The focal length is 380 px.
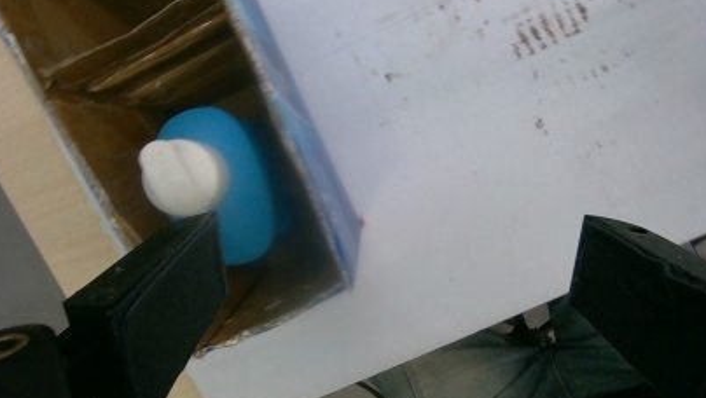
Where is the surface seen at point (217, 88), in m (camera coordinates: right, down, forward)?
(-0.107, -0.087, 0.300)

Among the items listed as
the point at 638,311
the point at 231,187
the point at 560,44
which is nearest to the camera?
the point at 638,311

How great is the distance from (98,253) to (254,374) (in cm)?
19.9

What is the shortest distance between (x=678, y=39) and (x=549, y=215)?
0.193 meters

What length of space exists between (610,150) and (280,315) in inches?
13.04

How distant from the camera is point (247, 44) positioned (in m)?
0.177

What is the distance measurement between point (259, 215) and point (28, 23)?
0.514 ft

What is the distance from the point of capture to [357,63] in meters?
0.340

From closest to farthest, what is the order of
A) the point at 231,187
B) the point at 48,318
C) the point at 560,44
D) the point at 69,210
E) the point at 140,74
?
the point at 231,187
the point at 140,74
the point at 560,44
the point at 69,210
the point at 48,318

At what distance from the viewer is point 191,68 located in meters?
0.248

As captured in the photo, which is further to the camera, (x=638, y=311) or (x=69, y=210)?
(x=69, y=210)

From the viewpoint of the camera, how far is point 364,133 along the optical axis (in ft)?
1.136

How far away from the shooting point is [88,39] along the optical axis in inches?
9.46

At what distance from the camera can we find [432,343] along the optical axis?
14.55 inches

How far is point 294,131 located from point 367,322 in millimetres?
231

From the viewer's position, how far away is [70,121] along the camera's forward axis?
194 mm

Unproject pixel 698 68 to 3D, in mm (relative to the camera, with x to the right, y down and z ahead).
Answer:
(313, -118, 338)

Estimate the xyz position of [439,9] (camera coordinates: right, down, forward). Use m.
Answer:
(0.076, -0.168, 0.334)

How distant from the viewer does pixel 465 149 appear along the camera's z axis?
0.347 metres

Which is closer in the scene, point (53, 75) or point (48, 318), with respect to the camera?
point (53, 75)

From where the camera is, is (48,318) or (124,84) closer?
(124,84)

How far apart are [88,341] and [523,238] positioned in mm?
360

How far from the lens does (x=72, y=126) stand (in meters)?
0.194
